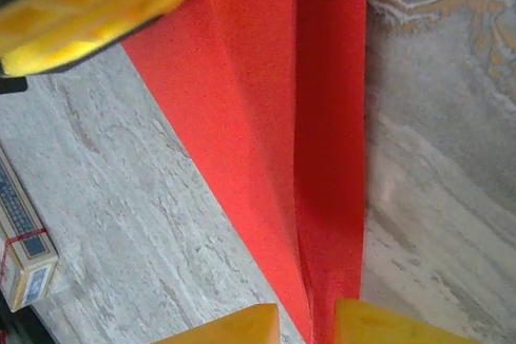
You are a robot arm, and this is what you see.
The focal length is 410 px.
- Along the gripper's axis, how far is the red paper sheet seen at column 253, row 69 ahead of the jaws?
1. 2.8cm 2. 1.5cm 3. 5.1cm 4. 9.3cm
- 1.
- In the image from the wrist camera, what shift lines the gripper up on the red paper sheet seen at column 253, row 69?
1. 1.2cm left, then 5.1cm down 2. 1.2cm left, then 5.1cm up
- 2.
